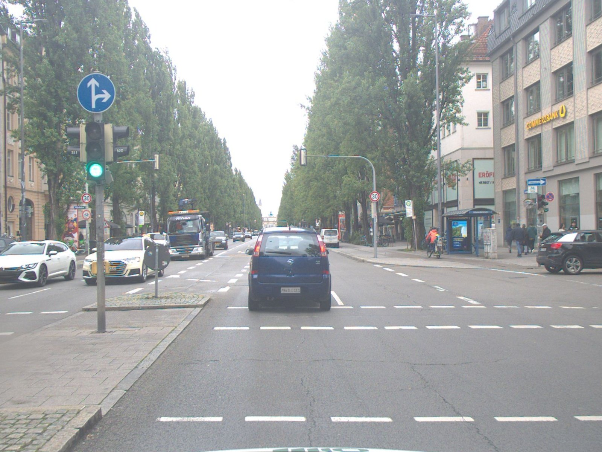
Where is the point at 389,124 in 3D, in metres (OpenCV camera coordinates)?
(6.43, -7.04, 44.31)

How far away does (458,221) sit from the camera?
126 ft

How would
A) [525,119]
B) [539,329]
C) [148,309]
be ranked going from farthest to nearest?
[525,119] > [148,309] > [539,329]

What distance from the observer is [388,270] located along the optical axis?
25.7 metres

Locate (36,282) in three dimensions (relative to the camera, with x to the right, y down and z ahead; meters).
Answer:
(-8.38, 1.69, 19.07)

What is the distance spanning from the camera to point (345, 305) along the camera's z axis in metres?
13.2

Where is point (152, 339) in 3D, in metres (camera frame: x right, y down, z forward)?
(-2.25, 1.65, 9.20)

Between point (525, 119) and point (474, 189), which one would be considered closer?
point (525, 119)

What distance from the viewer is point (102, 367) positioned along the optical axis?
22.8 feet

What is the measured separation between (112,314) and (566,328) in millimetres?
8407

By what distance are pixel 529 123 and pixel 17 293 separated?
35.1 m

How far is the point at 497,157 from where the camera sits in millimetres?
47825

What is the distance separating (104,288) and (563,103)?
30.1 m

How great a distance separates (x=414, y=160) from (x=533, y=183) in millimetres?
15625

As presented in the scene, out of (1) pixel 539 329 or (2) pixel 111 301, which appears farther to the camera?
(2) pixel 111 301

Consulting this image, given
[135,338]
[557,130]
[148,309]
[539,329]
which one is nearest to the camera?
[135,338]

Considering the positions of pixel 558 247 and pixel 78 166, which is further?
pixel 78 166

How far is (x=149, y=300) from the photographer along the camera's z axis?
13.6 m

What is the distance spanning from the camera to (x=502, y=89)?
46.6 m

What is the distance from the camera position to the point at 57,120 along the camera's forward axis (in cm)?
4310

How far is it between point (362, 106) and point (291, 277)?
108ft

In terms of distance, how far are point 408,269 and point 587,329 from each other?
16.6 m

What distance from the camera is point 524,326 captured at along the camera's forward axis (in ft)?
33.8
